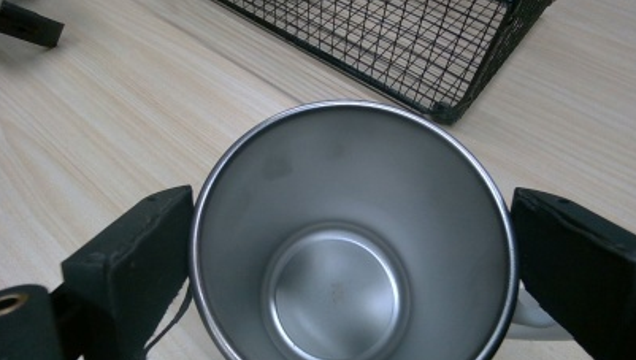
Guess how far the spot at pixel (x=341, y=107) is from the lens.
roughly 97 millimetres
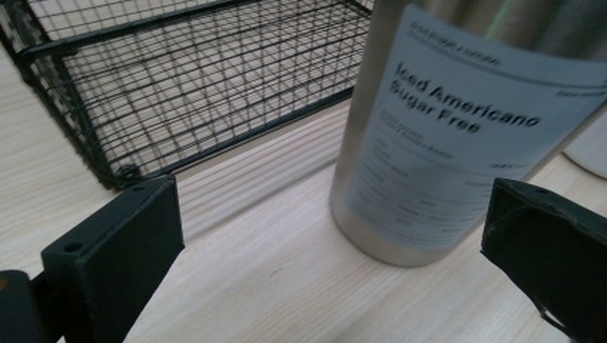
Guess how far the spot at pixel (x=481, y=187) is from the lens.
roughly 124 millimetres
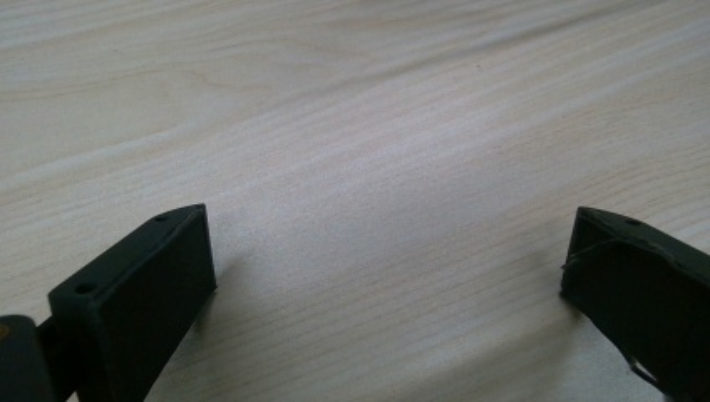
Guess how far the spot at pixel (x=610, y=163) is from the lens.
roughly 116 millimetres
